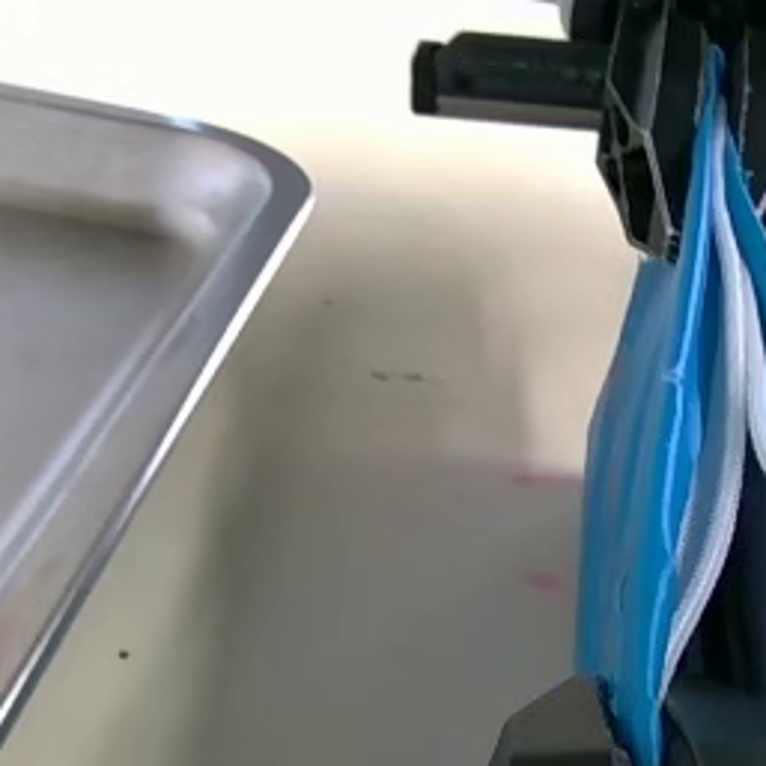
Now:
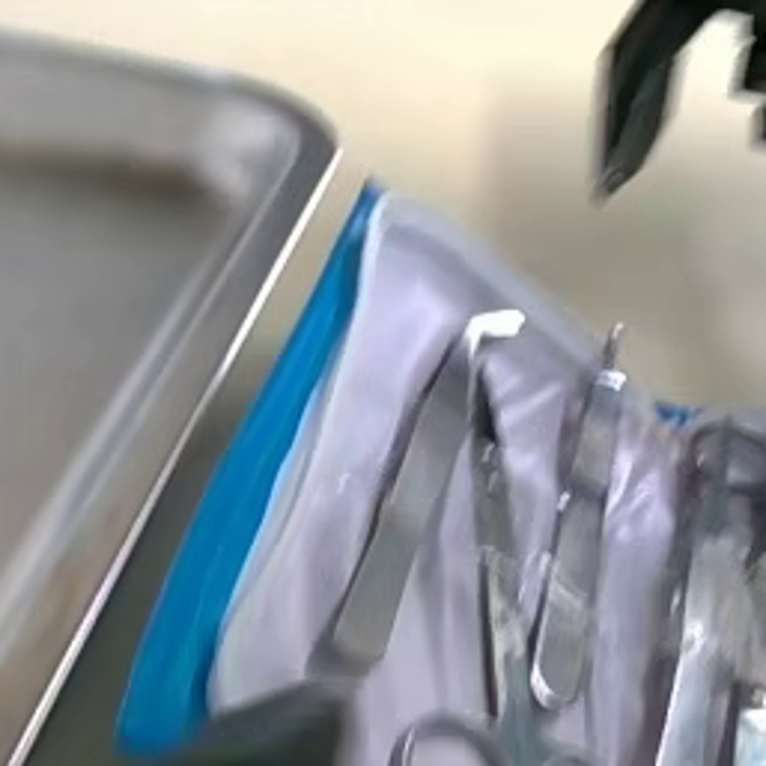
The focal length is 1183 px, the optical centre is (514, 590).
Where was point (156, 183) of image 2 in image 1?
[116, 228]
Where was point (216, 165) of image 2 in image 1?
[179, 210]
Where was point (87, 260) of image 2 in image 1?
[35, 306]
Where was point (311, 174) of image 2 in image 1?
[281, 217]
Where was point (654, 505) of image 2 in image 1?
moved
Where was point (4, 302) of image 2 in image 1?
out of view
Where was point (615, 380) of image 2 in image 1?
moved
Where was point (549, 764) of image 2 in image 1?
out of view
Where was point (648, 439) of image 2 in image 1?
moved
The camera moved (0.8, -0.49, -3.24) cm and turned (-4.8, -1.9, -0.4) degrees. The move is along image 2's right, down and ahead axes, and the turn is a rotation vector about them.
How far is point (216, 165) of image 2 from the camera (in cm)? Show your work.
Same point in image 1: (179, 210)
Lens distortion: small
Without the rotation = (179, 210) rotated by (4.8, 1.9, 0.4) degrees = (214, 99)
Disparity in y = 99 - 165 = -66 px
Pixels from centre = 99 - 590 = -491 px
Depth = (focal length · move down - pixels from centre · move ahead) / disparity = (1183 · (-0.49) - (-491) · (-3.24)) / (-66) = (-579.67 - 1590.84) / (-66) = -2170.51 / (-66) = 32.9 cm
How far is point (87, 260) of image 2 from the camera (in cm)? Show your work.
Same point in image 1: (35, 306)
Lens distortion: small
Without the rotation = (35, 306) rotated by (4.8, 1.9, 0.4) degrees = (72, 200)
Disparity in y = 200 - 260 = -60 px
Pixels from centre = 200 - 590 = -390 px
Depth = (focal length · move down - pixels from centre · move ahead) / disparity = (1183 · (-0.49) - (-390) · (-3.24)) / (-60) = (-579.67 - 1263.6) / (-60) = -1843.27 / (-60) = 30.7 cm
